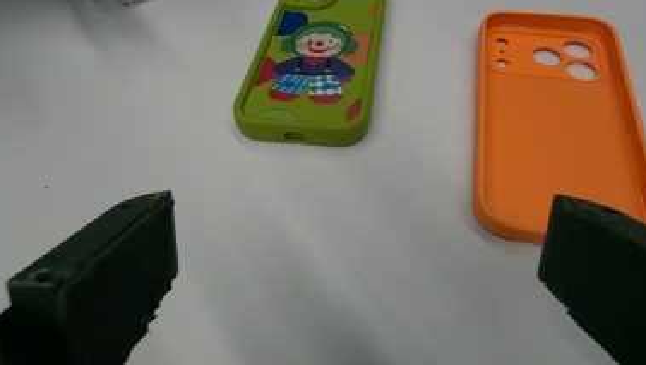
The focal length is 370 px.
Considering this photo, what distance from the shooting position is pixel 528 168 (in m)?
0.18

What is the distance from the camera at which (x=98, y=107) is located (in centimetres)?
23.6

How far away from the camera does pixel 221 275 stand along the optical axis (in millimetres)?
166

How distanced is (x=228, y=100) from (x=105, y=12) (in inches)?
6.49

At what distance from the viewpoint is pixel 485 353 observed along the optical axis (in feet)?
0.46

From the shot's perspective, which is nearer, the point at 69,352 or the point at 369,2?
the point at 69,352

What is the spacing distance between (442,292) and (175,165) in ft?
0.49

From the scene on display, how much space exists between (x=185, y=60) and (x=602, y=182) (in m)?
0.25

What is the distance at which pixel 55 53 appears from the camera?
0.894ft

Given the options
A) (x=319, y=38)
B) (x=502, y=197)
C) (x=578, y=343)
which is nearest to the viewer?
(x=578, y=343)

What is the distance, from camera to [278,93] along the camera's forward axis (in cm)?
21.1

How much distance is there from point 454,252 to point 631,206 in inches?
3.23

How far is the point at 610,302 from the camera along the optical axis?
7.3cm

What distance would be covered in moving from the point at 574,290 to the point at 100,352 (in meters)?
0.09

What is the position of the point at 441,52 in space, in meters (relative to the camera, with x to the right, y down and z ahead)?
(0.076, -0.083, 0.236)

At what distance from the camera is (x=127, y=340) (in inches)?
2.65

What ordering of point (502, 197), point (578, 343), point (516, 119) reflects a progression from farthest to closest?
1. point (516, 119)
2. point (502, 197)
3. point (578, 343)

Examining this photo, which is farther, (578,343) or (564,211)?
(578,343)

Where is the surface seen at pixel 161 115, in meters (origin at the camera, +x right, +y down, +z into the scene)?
(-0.098, -0.041, 0.225)

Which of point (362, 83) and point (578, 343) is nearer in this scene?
point (578, 343)

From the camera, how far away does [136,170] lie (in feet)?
0.67

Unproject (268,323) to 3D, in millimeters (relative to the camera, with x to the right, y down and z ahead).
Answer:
(-22, 57, 153)

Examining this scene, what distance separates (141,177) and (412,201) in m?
0.14
